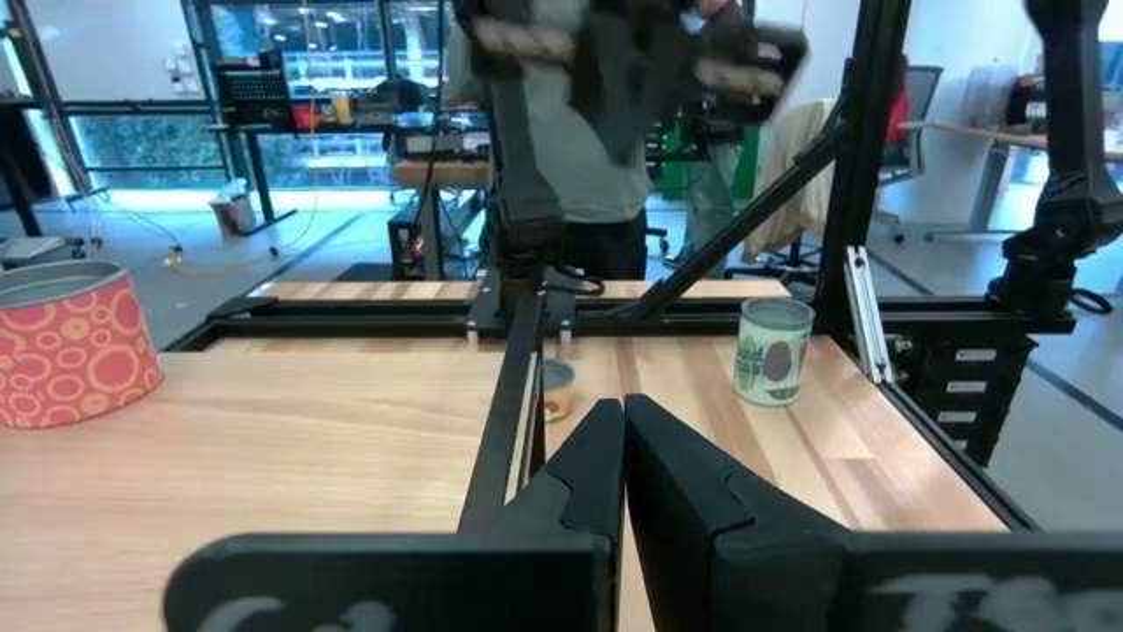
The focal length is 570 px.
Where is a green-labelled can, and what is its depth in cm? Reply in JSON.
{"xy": [772, 348], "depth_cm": 50.7}
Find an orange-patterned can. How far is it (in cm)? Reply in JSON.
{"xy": [69, 343], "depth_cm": 24.1}
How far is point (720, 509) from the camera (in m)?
0.063
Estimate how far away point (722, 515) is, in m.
0.062
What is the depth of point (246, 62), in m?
3.441
